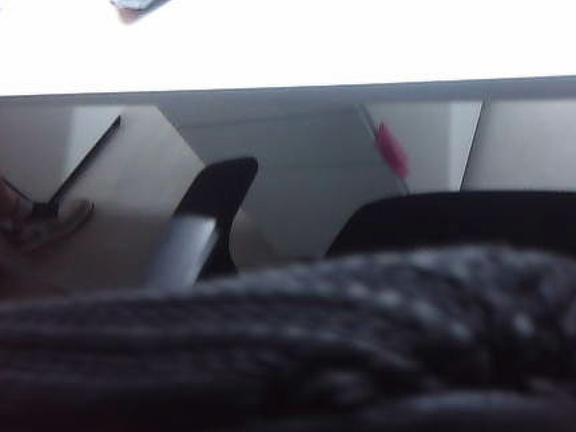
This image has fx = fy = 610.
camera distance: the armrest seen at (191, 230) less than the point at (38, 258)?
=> Yes
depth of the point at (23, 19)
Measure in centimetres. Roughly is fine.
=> About 108 cm
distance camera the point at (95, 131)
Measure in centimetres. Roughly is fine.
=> About 280 cm
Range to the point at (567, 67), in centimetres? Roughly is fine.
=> About 39 cm
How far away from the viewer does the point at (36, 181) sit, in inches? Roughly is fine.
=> About 102 in
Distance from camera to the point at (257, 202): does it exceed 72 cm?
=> Yes
